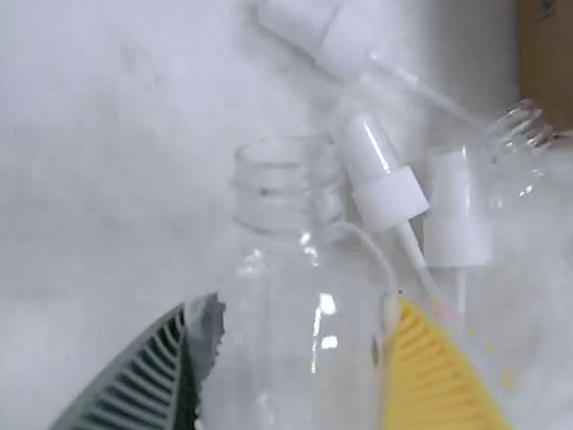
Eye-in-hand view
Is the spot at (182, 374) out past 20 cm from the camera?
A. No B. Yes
A
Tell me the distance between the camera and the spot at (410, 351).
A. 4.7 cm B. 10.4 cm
B
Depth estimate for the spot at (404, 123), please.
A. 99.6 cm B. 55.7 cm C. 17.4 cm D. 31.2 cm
C
